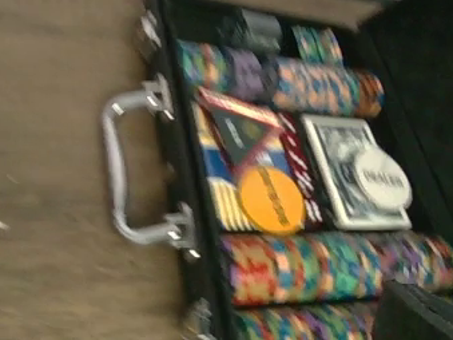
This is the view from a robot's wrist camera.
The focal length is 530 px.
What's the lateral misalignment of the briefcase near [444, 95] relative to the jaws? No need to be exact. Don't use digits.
Right by twenty-three centimetres
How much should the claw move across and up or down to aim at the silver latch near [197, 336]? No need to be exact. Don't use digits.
Right by two centimetres; down by fifteen centimetres
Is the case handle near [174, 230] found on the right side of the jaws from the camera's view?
Yep
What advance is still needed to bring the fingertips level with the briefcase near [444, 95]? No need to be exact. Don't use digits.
Thirty-one centimetres
